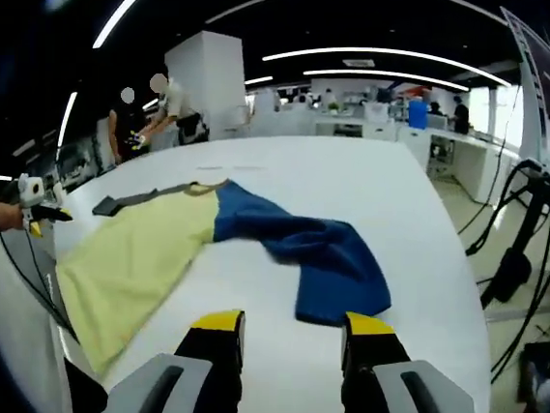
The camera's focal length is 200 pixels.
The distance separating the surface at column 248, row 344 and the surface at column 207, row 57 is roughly 372.4cm.
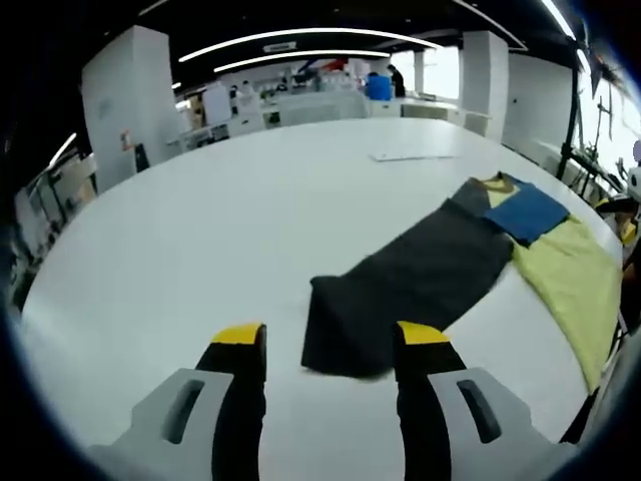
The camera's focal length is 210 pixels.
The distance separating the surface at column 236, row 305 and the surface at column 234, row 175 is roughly 35.2cm.
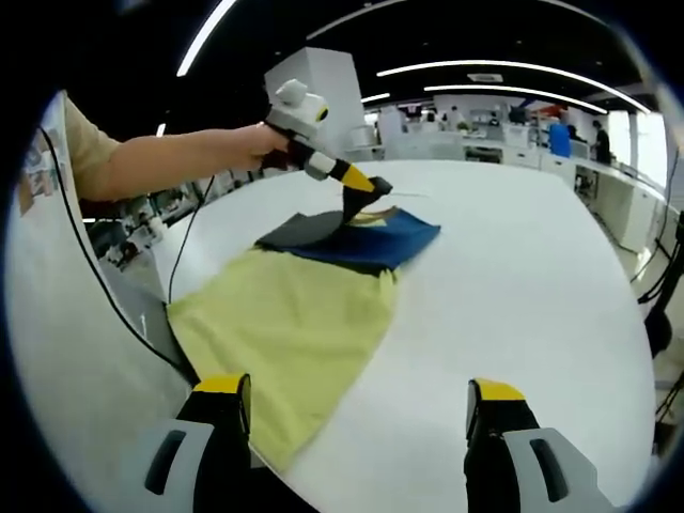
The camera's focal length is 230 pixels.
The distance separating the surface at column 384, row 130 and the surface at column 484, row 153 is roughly 206.4cm.
